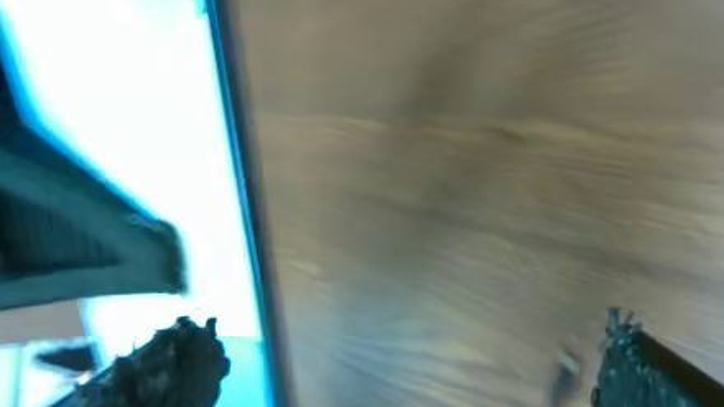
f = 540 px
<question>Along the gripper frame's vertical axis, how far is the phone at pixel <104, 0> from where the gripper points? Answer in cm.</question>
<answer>up: 5.2 centimeters</answer>
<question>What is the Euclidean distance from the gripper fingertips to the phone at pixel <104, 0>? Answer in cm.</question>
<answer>roughly 10.8 centimeters</answer>
